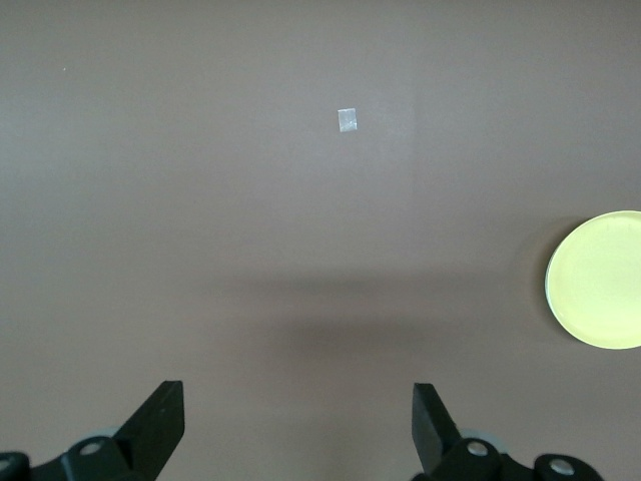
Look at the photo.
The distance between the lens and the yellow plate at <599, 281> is 529 mm.
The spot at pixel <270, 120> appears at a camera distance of 544 mm.
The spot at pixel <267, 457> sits 616 mm from the camera.
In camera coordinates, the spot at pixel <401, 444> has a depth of 590 mm.
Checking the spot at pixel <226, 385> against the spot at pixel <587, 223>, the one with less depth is the spot at pixel <587, 223>.
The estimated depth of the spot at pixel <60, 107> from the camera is 567 mm.
